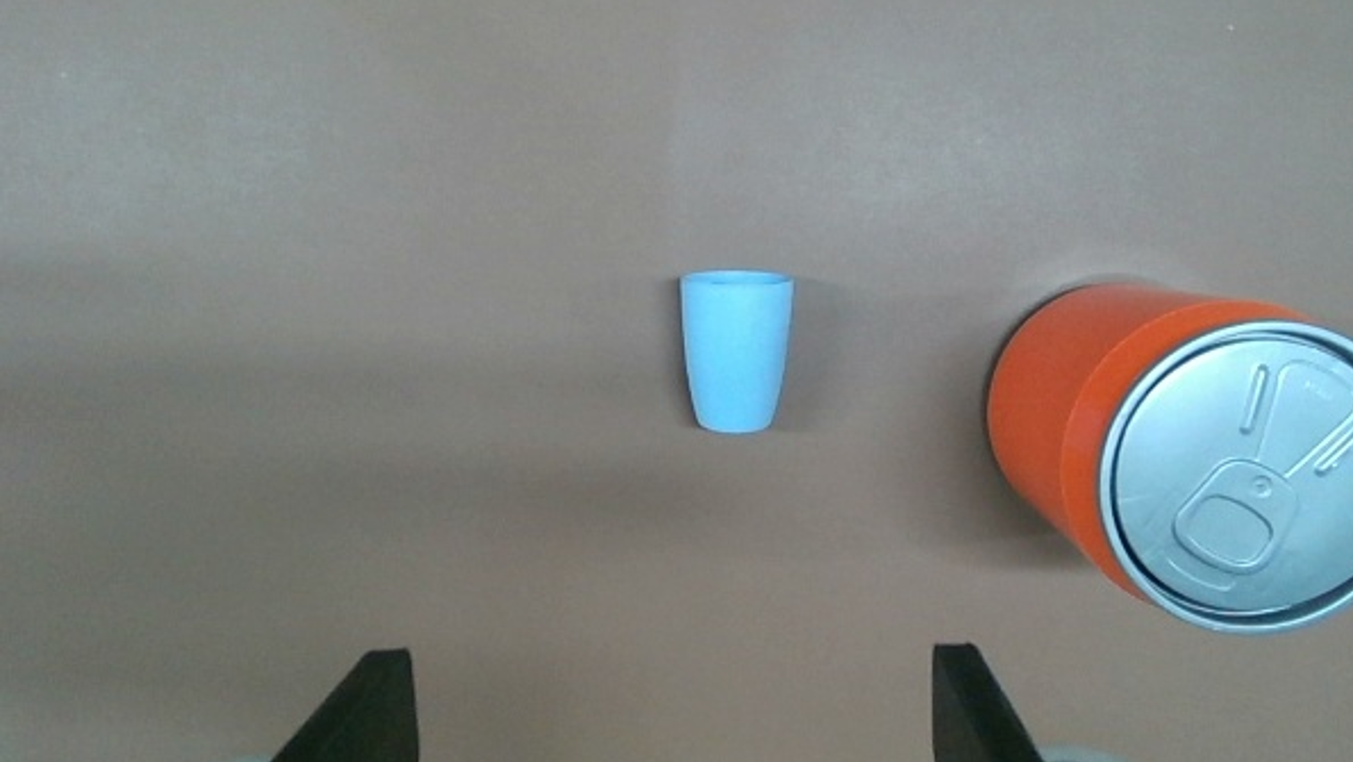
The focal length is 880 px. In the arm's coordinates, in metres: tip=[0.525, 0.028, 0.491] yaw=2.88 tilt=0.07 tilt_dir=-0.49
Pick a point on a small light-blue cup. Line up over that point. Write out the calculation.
Small light-blue cup: at (737, 353)
Where the gripper would land: (754, 362)
Offset right in the image ≈ -0.011 m
Offset up in the image ≈ 0.006 m
Image right, in the arm's axes = (cos(yaw), sin(yaw)) = (cos(2.88), sin(2.88)) = (-0.966, 0.259)
Image up, in the arm's axes = (-sin(yaw), cos(yaw)) = (-0.259, -0.966)
Move = offset right · image right + offset up · image up = -0.011 · (-0.966, 0.259) + 0.006 · (-0.259, -0.966) = (0.009, -0.009) m
Target = tip + move = (0.525, 0.028) + (0.009, -0.009) = (0.534, 0.019) m
Distance to move = √(0.009² + (-0.009)²) = 0.013 m
Already lined up (within 0.02 m)? 0.013 < 0.02, so yes
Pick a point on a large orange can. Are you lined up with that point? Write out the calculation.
Large orange can: at (1181, 449)
Where the gripper would land: (754, 362)
Offset right in the image ≈ 0.226 m
Offset up in the image ≈ -0.029 m
Image right, in the arm's axes = (cos(yaw), sin(yaw)) = (cos(2.88), sin(2.88)) = (-0.966, 0.259)
Image up, in the arm's axes = (-sin(yaw), cos(yaw)) = (-0.259, -0.966)
Move = offset right · image right + offset up · image up = 0.226 · (-0.966, 0.259) + (-0.029) · (-0.259, -0.966) = (-0.211, 0.087) m
Target = tip + move = (0.525, 0.028) + (-0.211, 0.087) = (0.314, 0.115) m
Distance to move = √((-0.211)² + 0.087²) = 0.228 m
Lined up (within 0.02 m)? 0.228 ≥ 0.02, so no
